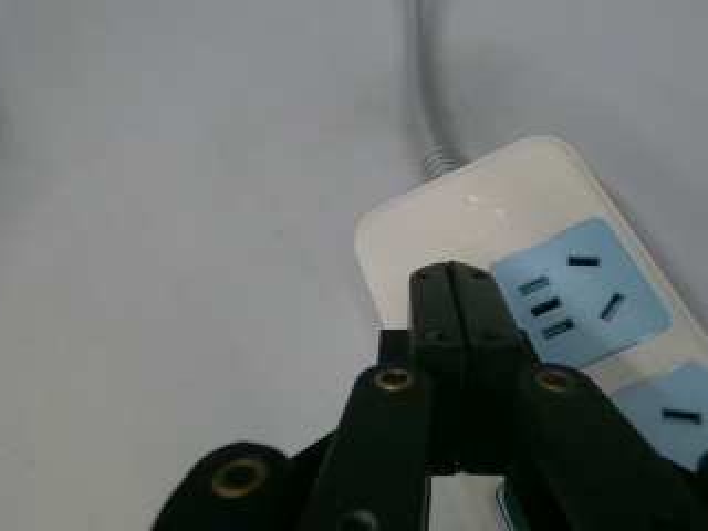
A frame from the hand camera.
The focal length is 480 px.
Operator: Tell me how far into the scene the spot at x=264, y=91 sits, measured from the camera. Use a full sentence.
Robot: From where the picture was taken, the spot at x=264, y=91 is about 223mm away.
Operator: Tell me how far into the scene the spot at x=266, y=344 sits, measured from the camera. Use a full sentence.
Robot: From where the picture was taken, the spot at x=266, y=344 is about 172mm away.
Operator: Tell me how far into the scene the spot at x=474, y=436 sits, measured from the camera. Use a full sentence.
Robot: From where the picture was taken, the spot at x=474, y=436 is about 75mm away.
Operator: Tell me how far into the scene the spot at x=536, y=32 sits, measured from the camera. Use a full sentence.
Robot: From where the picture was taken, the spot at x=536, y=32 is about 186mm away.
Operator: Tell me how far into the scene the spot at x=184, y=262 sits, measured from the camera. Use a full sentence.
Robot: From where the picture was taken, the spot at x=184, y=262 is about 198mm away.
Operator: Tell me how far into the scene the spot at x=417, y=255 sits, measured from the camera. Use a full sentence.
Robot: From where the picture was taken, the spot at x=417, y=255 is about 135mm away.
